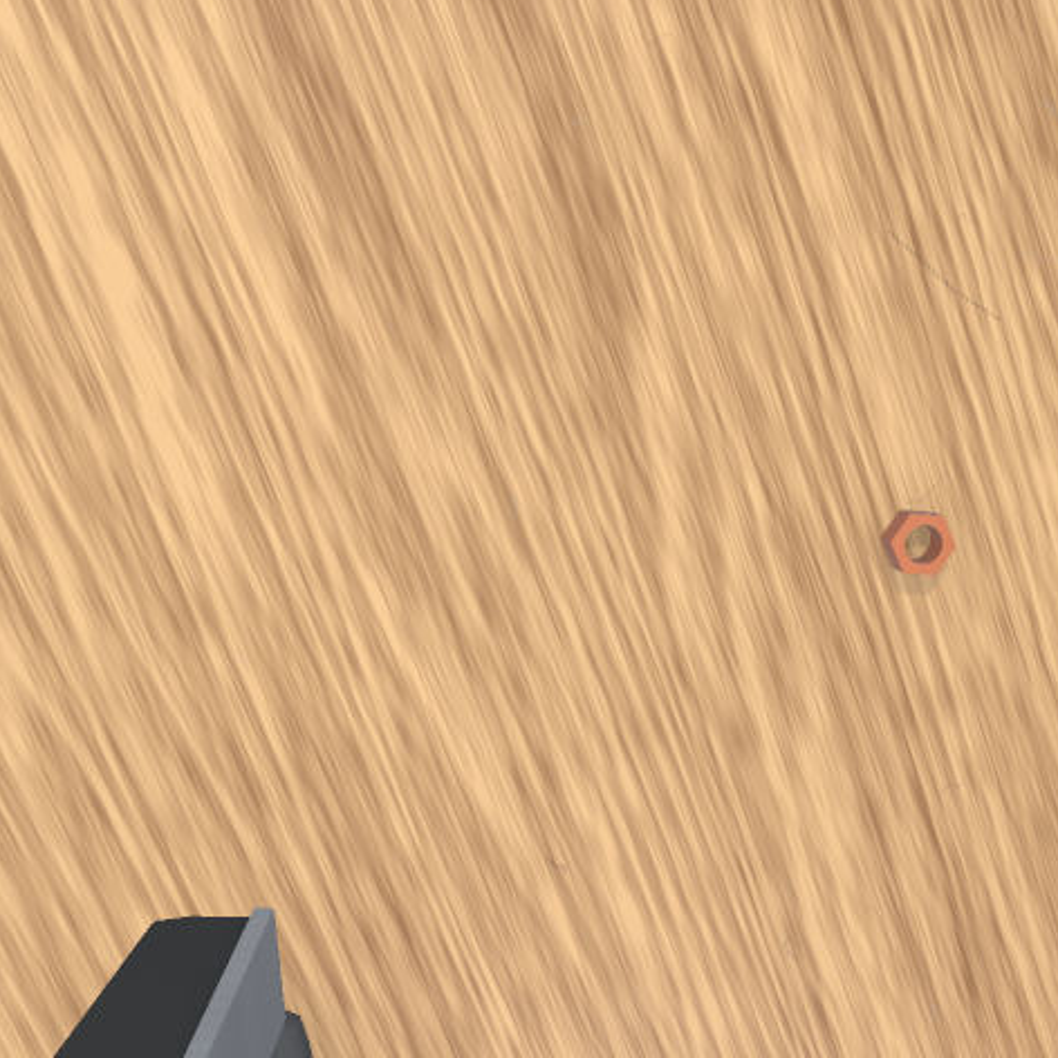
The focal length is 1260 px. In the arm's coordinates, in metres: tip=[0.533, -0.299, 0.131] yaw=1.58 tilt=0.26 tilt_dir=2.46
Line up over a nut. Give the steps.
Nut: pixel (933, 552)
Spot straight below the gripper: (585, 611)
Gap right in the picture ≈ 0.056 m
Gap up in the picture ≈ 0.009 m
Picture right, in the arm's axes = (cos(yaw), sin(yaw)) = (cos(1.58), sin(1.58)) = (-0.009, 1.000)
Picture up, in the arm's axes = (-sin(yaw), cos(yaw)) = (-1.000, -0.009)
Move = gap right · picture right + gap up · picture up = 0.056 · (-0.009, 1.000) + 0.009 · (-1.000, -0.009) = (-0.010, 0.056) m
New position = tip + move = (0.533, -0.299) + (-0.010, 0.056) = (0.523, -0.243) m
Distance to move = √((-0.010)² + 0.056²) = 0.057 m
Lined up before moving (within 0.02 m)? 0.057 ≥ 0.02, so no
